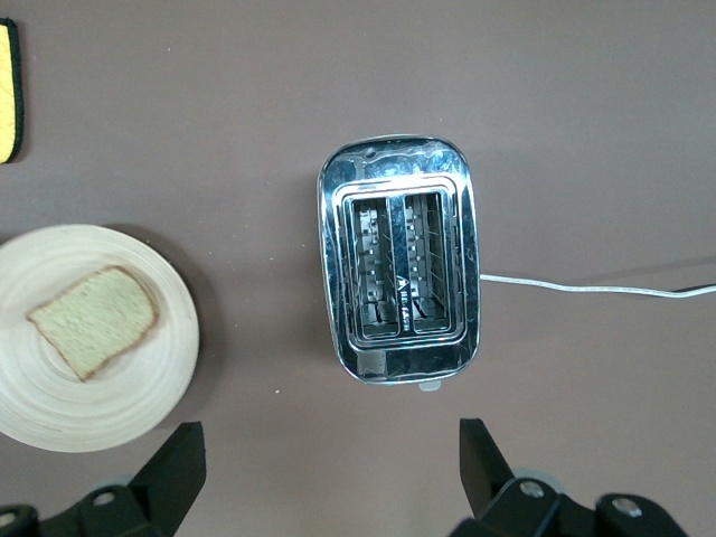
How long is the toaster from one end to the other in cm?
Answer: 24.2
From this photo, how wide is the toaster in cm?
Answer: 15.3
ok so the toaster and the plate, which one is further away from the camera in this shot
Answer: plate
